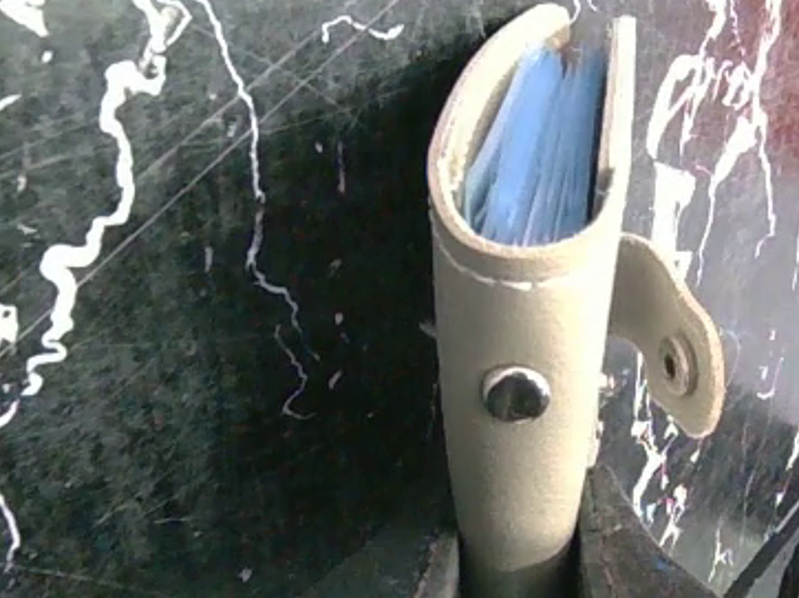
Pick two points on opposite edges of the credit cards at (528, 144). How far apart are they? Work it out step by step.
Physical size ≈ 1.3 cm
Edges: (482, 140), (596, 151)
Size in the image = √((596 - 482)² + (151 - 140)²) = 115 px
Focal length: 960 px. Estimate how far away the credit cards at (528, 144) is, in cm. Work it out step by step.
Depth = focal length · physical size / size in the image = 960 · 1.3 / 115 = 10.9 cm
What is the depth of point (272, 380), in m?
0.12
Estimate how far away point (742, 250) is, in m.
0.24
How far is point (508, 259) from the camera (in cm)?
8.4
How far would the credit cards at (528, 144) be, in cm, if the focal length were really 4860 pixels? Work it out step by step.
Depth = focal length · physical size / size in the image = 4860 · 1.3 / 115 = 54.9 cm
